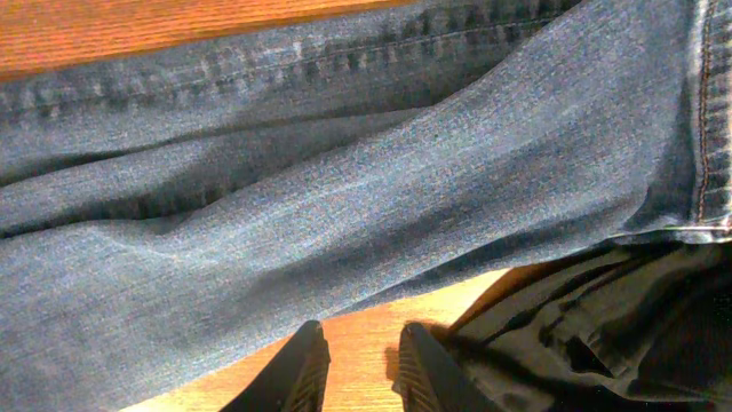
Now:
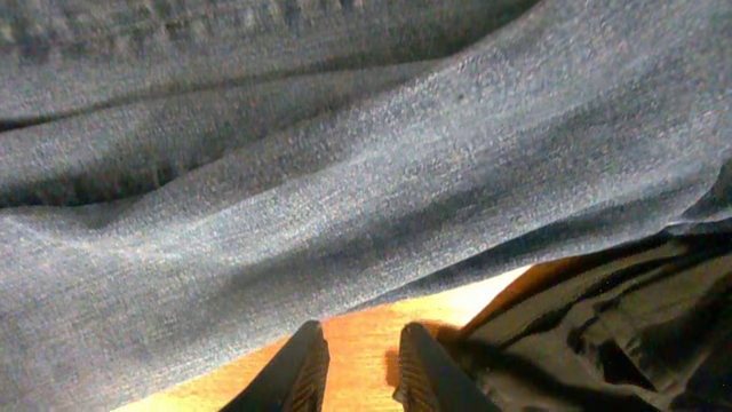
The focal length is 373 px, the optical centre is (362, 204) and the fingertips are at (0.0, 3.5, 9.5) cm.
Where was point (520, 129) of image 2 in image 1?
[487, 160]
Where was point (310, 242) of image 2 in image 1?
[324, 250]
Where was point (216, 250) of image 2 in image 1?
[247, 256]
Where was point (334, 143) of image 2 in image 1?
[345, 169]
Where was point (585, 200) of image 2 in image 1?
[538, 214]
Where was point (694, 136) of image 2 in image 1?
[618, 165]
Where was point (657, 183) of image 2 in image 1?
[598, 201]
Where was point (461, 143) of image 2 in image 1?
[442, 170]
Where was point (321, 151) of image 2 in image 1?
[336, 174]
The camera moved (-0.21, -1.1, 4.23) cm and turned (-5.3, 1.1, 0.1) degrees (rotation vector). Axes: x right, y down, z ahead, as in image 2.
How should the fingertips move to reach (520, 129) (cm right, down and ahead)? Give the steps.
Same point in image 1: (487, 160)
Lens distortion: small
Corrected for the turn = (487, 160) rotated by (5.3, -1.1, -0.1) degrees = (481, 125)
Shift in x = 481 − 520 = -39 px
Pixels from centre = 481 − 362 = 119 px
Depth = (focal length × move right − pixels from centre × move ahead) ÷ shift = (373 × (-0.21) − 119 × 4.23) ÷ (-39) = (-78.33 − 503.37) ÷ (-39) = -581.7 ÷ (-39) = 14.9 cm
Right of the camera = (x − centre x) × depth ÷ focal length = (520 − 362) × 14.9 ÷ 373 = 6.3 cm
Down from the camera = (y − centre y) × depth ÷ focal length = (129 − 204) × 14.9 ÷ 373 = -3.0 cm
From the fingertips = (right, down, depth) − fingertips = (6.3, -3.0, 14.9) − (0.0, 3.5, 9.5) = (6.3, -6.5, 5.4) cm
Between the fingers? no
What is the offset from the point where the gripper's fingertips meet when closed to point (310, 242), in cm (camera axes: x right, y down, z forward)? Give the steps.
Same point in image 1: (324, 250)
Lens distortion: small
Corrected for the turn = (324, 250) rotated by (5.3, -1.1, -0.1) degrees = (317, 215)
Shift in y = 215 − 242 = -27 px
Pixels from centre = 215 − 204 = 11 px
Depth = (focal length × move down − pixels from centre × move ahead) ÷ shift = (373 × (-1.1) − 11 × 4.23) ÷ (-27) = (-410.3 − 46.53) ÷ (-27) = -456.83 ÷ (-27) = 16.9 cm
Right of the camera = (x − centre x) × depth ÷ focal length = (310 − 362) × 16.9 ÷ 373 = -2.4 cm
Down from the camera = (y − centre y) × depth ÷ focal length = (242 − 204) × 16.9 ÷ 373 = 1.7 cm
From the fingertips = (right, down, depth) − fingertips = (-2.4, 1.7, 16.9) − (0.0, 3.5, 9.5) = (-2.4, -1.8, 7.4) cm
Between the fingers? no
